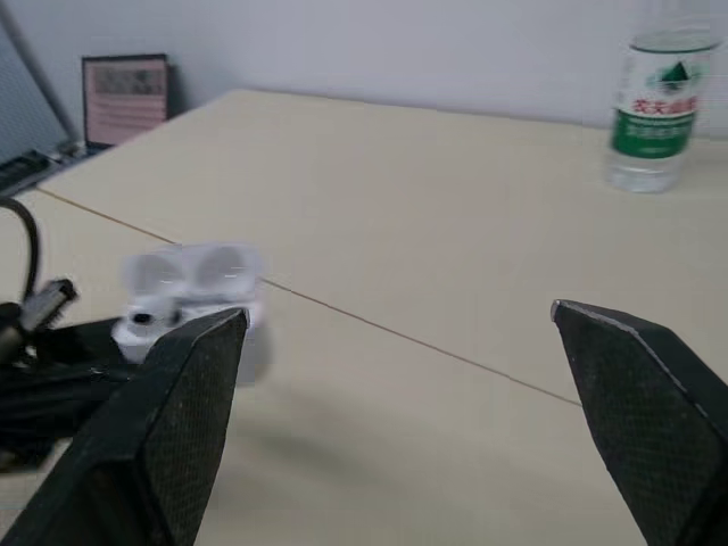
depth of point column 80, row 56: 949 mm
est. distance point column 35, row 156 to point column 205, row 289: 1134 mm
measured depth of point column 205, row 289: 161 mm
point column 35, row 156 distance to camera: 1010 mm
depth reading for point column 145, row 282: 159 mm
point column 302, row 309 camera distance: 354 mm
distance from camera to point column 606, row 419: 81 mm
